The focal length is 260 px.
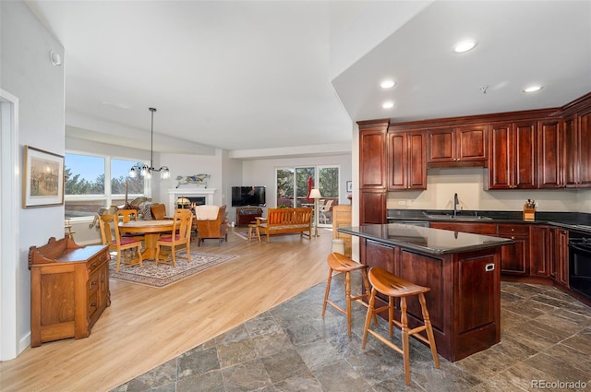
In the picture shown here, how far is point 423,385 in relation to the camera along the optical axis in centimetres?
169

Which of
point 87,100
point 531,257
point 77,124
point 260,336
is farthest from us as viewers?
point 77,124

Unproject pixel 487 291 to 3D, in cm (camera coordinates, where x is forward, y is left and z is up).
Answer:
(204, -152, -76)

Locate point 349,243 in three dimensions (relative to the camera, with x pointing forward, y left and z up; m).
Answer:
(5.21, -1.09, -0.95)

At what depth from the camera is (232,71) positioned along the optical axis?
3164mm

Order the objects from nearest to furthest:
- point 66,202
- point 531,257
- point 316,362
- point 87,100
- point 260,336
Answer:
point 316,362
point 260,336
point 531,257
point 87,100
point 66,202

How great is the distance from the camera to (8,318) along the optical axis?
77.8 inches

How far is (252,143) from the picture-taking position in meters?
7.99

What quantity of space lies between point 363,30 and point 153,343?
10.2 ft

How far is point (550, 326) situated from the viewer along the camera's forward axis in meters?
2.42

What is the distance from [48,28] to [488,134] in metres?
5.36

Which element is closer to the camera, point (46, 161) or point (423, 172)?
point (46, 161)

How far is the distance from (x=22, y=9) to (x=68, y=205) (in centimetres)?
564

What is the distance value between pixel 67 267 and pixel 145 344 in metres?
0.94

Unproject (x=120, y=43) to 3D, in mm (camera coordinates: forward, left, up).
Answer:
(2588, 1754, 1527)

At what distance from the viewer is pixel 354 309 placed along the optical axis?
2.81 meters

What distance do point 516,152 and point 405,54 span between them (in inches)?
114

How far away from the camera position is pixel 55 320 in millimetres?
2215

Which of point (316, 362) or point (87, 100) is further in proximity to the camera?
point (87, 100)

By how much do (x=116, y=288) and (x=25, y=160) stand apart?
2.10m

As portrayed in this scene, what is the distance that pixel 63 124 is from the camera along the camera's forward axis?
2645 mm

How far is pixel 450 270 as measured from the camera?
6.21ft

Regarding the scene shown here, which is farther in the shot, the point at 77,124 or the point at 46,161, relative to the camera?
the point at 77,124
